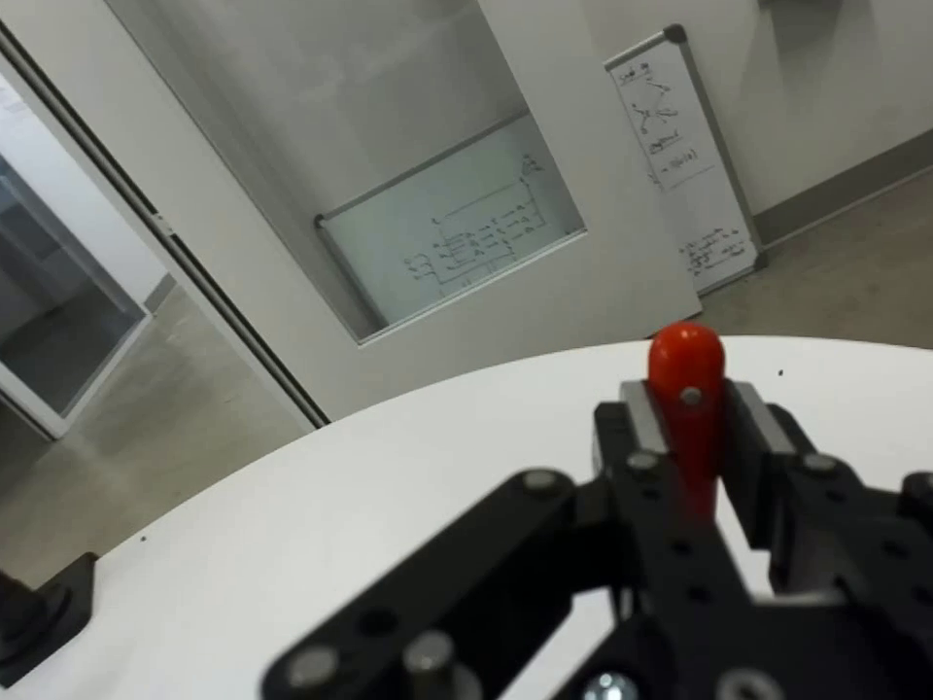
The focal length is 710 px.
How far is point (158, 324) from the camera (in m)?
3.756
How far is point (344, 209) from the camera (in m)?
1.646
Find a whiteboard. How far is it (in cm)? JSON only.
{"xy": [684, 165], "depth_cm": 167.1}
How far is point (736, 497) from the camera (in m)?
0.145
